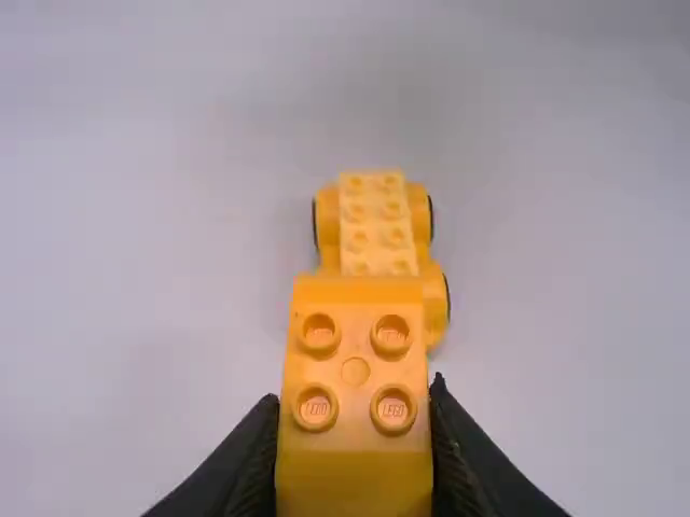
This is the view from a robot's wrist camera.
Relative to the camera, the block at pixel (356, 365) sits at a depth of 91 millimeters.
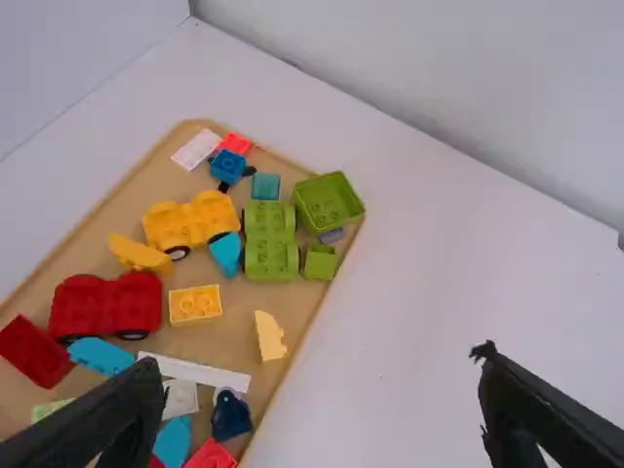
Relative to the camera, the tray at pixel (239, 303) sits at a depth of 397 millimeters.
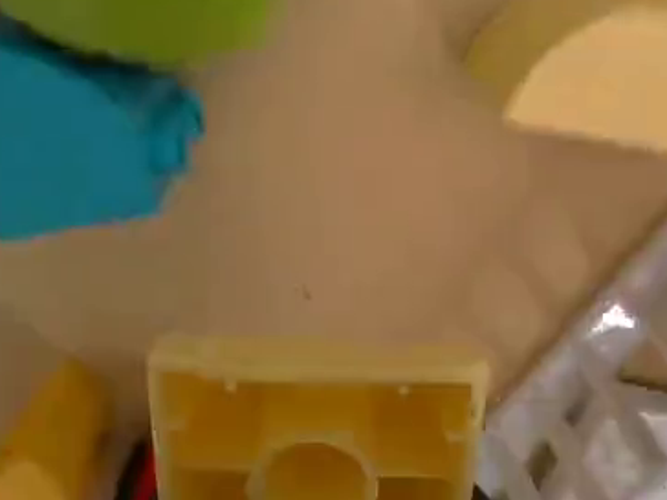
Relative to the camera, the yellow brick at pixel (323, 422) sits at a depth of 70 millimeters.
